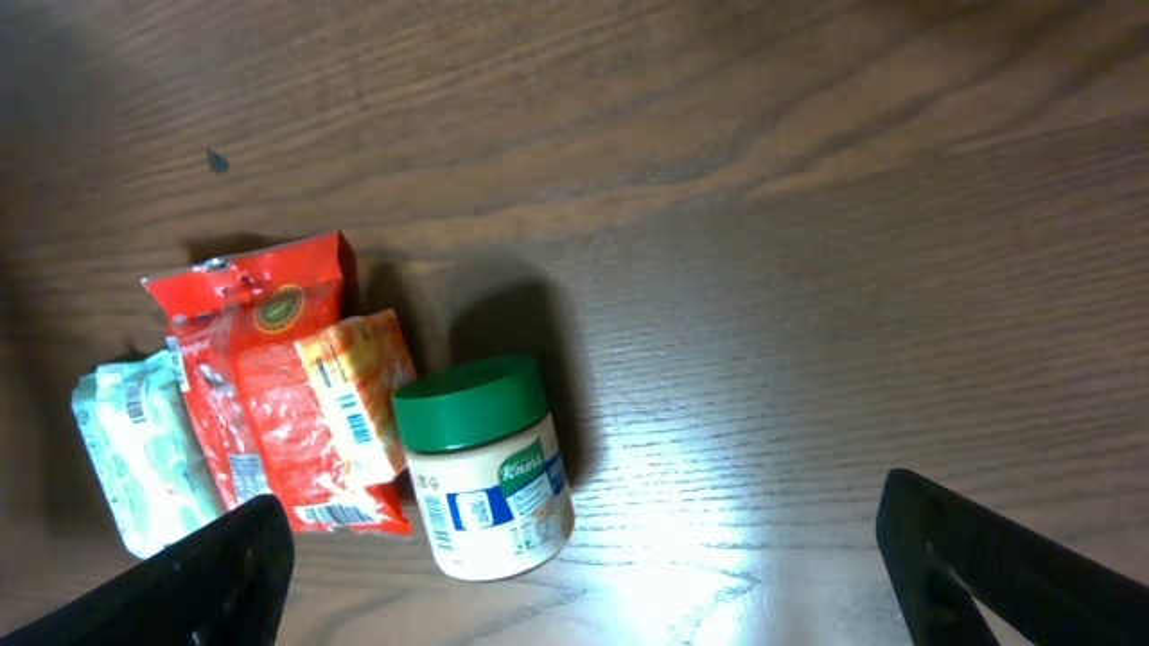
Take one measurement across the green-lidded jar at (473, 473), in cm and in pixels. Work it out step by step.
Real span: about 6.2 cm
Opposite edges: (415, 489), (559, 451)
Span in the image = sqrt((559 - 415)^2 + (489 - 451)^2) = 149 px
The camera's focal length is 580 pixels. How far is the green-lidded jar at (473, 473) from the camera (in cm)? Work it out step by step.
Distance from the camera = focal length * real span / span in the image = 580 * 6.2 / 149 = 24.1 cm
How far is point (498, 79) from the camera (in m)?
0.263
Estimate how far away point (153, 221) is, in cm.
33.4
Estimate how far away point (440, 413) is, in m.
0.232
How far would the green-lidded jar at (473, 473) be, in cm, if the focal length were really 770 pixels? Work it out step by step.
Distance from the camera = focal length * real span / span in the image = 770 * 6.2 / 149 = 32.0 cm
